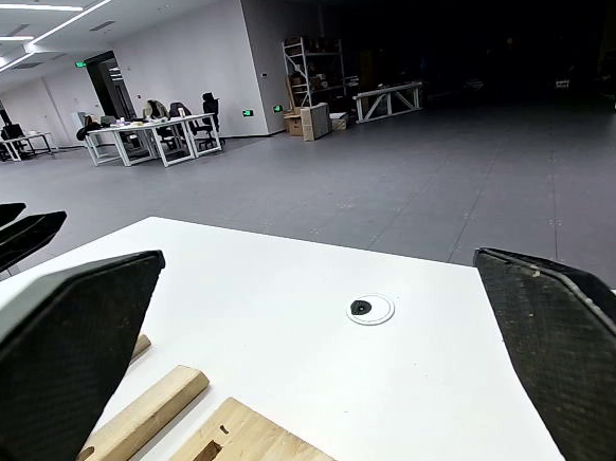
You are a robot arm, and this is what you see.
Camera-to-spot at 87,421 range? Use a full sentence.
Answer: The spot at 87,421 sits 6.1 cm from the camera.
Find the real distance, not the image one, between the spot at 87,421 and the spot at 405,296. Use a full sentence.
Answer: Measured in 3D, the distance from the spot at 87,421 to the spot at 405,296 is 37.6 cm.
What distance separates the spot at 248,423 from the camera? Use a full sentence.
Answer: The z-distance from the camera to the spot at 248,423 is 25.1 cm.
